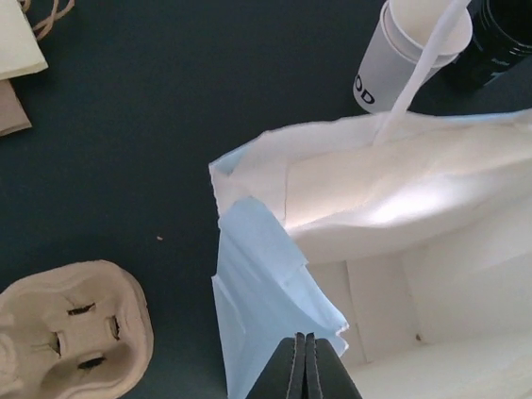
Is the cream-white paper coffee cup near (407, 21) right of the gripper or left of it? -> right
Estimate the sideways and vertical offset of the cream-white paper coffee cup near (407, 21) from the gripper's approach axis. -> 9.6 cm right, 9.9 cm up
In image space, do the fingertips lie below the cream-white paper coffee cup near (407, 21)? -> yes
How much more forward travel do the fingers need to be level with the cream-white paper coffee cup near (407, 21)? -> 33.6 cm
